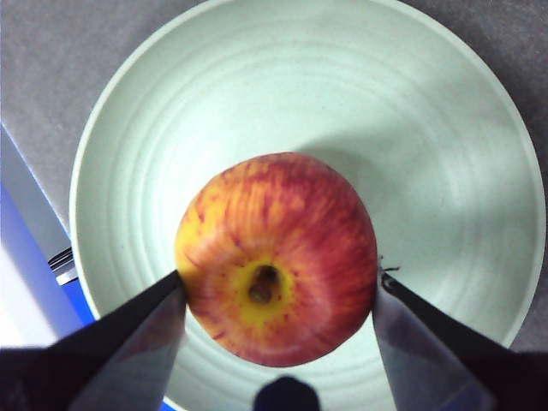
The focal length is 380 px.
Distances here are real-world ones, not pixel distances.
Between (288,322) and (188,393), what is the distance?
0.103 meters

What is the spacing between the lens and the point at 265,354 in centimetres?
11.6

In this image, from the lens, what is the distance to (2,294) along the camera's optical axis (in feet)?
0.726

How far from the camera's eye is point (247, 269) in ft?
0.370

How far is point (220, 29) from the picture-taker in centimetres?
16.4

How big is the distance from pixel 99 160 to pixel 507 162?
0.174m

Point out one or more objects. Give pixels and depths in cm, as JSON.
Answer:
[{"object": "pale green plate", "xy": [427, 129], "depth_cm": 16.7}]

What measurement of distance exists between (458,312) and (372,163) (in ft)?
0.249

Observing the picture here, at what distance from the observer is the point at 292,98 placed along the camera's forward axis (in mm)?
175

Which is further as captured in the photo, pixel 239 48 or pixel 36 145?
pixel 36 145

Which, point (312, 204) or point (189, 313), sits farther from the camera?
point (189, 313)

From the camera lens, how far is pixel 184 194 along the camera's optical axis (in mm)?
188

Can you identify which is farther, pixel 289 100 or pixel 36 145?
pixel 36 145

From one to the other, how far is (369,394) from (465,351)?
11.3cm

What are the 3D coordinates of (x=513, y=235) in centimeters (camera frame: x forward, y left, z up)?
(15.9, -9.5, -1.3)

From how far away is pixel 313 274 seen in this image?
0.109 metres

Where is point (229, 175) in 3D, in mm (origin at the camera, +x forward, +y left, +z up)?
(118, 16, 9)

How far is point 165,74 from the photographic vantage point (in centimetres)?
17.1
